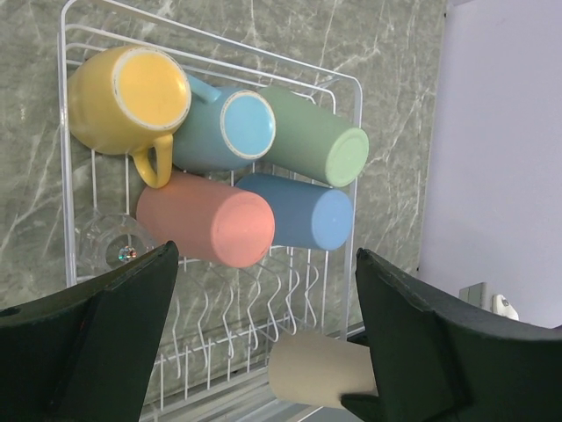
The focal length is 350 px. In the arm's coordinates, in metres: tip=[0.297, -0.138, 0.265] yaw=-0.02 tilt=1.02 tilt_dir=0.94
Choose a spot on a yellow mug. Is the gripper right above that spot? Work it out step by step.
Yellow mug: pixel (129, 94)
Where the gripper would land: (123, 216)
Offset right in the picture ≈ -0.011 m
Offset up in the picture ≈ 0.087 m
Picture right, in the arm's axes = (cos(yaw), sin(yaw)) = (cos(-0.02), sin(-0.02)) = (1.000, -0.020)
Picture up, in the arm's axes = (-sin(yaw), cos(yaw)) = (0.020, 1.000)
Move = offset right · picture right + offset up · picture up = -0.011 · (1.000, -0.020) + 0.087 · (0.020, 1.000) = (-0.009, 0.087) m
New position = tip + move = (0.297, -0.138) + (-0.009, 0.087) = (0.288, -0.051) m
Distance to move = √((-0.009)² + 0.087²) = 0.087 m
Lined up (within 0.02 m)? 0.087 ≥ 0.02, so no
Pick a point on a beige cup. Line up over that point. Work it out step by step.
Beige cup: pixel (314, 368)
Where the gripper would land: (123, 216)
Offset right in the picture ≈ 0.172 m
Offset up in the picture ≈ -0.174 m
Picture right, in the arm's axes = (cos(yaw), sin(yaw)) = (cos(-0.02), sin(-0.02)) = (1.000, -0.020)
Picture up, in the arm's axes = (-sin(yaw), cos(yaw)) = (0.020, 1.000)
Move = offset right · picture right + offset up · picture up = 0.172 · (1.000, -0.020) + (-0.174) · (0.020, 1.000) = (0.169, -0.177) m
New position = tip + move = (0.297, -0.138) + (0.169, -0.177) = (0.466, -0.315) m
Distance to move = √(0.169² + (-0.177)²) = 0.245 m
Already lined up (within 0.02 m)? 0.245 ≥ 0.02, so no
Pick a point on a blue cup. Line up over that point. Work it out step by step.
Blue cup: pixel (313, 214)
Where the gripper would land: (123, 216)
Offset right in the picture ≈ 0.141 m
Offset up in the picture ≈ -0.002 m
Picture right, in the arm's axes = (cos(yaw), sin(yaw)) = (cos(-0.02), sin(-0.02)) = (1.000, -0.020)
Picture up, in the arm's axes = (-sin(yaw), cos(yaw)) = (0.020, 1.000)
Move = offset right · picture right + offset up · picture up = 0.141 · (1.000, -0.020) + (-0.002) · (0.020, 1.000) = (0.141, -0.005) m
New position = tip + move = (0.297, -0.138) + (0.141, -0.005) = (0.438, -0.143) m
Distance to move = √(0.141² + (-0.005)²) = 0.141 m
Already lined up (within 0.02 m)? 0.141 ≥ 0.02, so no
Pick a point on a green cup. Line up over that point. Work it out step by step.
Green cup: pixel (317, 144)
Where the gripper would land: (123, 216)
Offset right in the picture ≈ 0.148 m
Offset up in the picture ≈ 0.062 m
Picture right, in the arm's axes = (cos(yaw), sin(yaw)) = (cos(-0.02), sin(-0.02)) = (1.000, -0.020)
Picture up, in the arm's axes = (-sin(yaw), cos(yaw)) = (0.020, 1.000)
Move = offset right · picture right + offset up · picture up = 0.148 · (1.000, -0.020) + 0.062 · (0.020, 1.000) = (0.149, 0.059) m
New position = tip + move = (0.297, -0.138) + (0.149, 0.059) = (0.446, -0.079) m
Distance to move = √(0.149² + 0.059²) = 0.160 m
Already lined up (within 0.02 m)? 0.160 ≥ 0.02, so no
